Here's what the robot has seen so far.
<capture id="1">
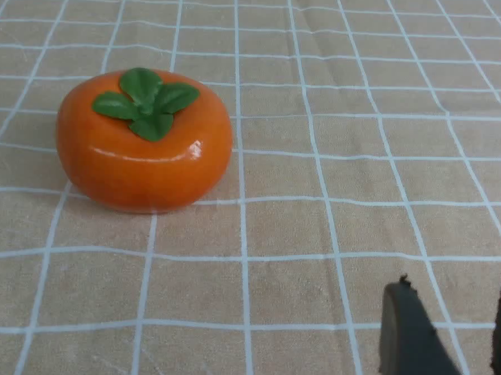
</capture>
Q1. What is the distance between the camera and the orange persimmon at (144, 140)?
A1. 24.5 centimeters.

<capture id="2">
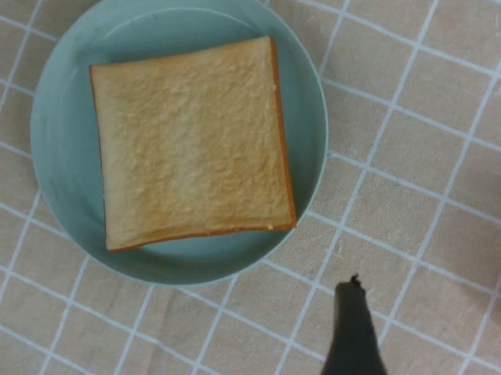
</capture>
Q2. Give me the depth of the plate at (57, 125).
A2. Estimated at 33.2 centimeters.

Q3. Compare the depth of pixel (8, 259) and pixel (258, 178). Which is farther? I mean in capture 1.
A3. Pixel (258, 178) is the more distant one.

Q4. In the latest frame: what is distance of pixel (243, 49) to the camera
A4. I'd say 29.2 centimeters.

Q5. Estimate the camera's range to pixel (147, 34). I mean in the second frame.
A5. I'd estimate 34.0 centimeters.

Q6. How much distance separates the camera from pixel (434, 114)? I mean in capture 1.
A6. 36.6 centimeters from the camera.

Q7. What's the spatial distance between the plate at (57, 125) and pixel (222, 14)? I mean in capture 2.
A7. My estimate is 12.8 centimeters.

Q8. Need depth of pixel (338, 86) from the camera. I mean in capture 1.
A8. 38.7 centimeters from the camera.

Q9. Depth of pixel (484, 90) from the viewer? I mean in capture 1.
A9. It's about 38.9 centimeters away.

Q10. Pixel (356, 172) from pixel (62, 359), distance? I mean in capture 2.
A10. Around 22.9 centimeters.

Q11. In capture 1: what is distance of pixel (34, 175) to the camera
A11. Somewhere near 29.8 centimeters.

